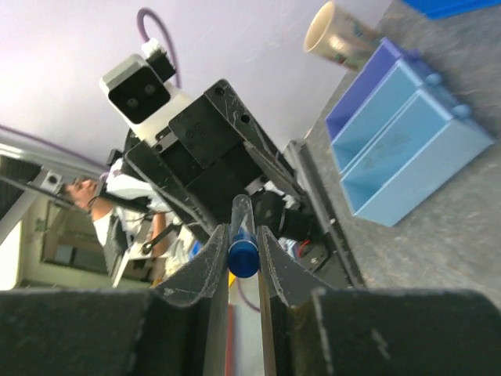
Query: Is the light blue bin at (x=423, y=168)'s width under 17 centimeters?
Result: Yes.
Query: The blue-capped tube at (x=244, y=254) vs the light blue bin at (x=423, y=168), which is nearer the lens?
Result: The blue-capped tube.
